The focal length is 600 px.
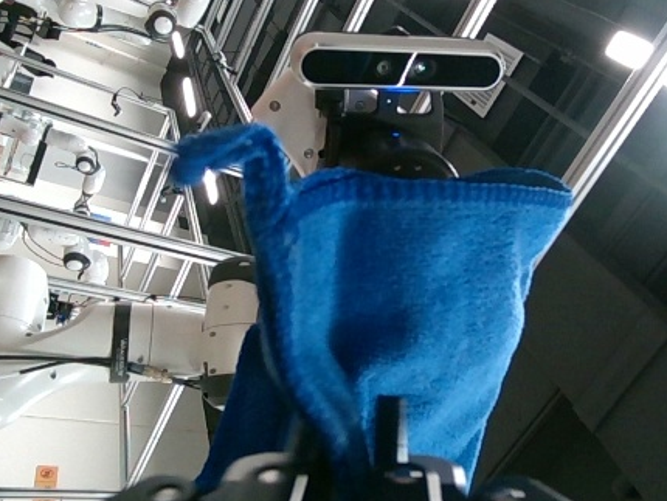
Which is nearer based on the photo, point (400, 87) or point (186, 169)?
point (186, 169)

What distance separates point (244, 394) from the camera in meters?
0.157

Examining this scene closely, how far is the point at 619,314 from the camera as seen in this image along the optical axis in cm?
233.3

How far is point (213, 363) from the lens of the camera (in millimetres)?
800

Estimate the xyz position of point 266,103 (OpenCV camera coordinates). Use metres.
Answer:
(-0.043, -0.097, 0.395)

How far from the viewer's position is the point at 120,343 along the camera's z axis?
802 millimetres

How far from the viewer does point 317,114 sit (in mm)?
387

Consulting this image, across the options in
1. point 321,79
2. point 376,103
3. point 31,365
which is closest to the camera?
point 321,79

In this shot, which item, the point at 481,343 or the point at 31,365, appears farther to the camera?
the point at 31,365

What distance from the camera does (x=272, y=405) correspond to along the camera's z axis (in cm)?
15.1

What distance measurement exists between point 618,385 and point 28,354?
2.171 meters

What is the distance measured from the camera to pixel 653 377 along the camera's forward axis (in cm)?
215.8

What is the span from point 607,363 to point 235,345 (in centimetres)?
201.1

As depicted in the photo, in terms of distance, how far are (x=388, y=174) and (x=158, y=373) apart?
567 millimetres

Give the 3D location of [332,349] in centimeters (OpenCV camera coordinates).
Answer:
(0.0, 2.4, 15.0)

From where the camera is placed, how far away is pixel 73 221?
1601mm

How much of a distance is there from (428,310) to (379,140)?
22.9 centimetres

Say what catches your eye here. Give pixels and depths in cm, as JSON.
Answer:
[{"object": "blue cloth", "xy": [388, 312], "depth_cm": 15.8}]
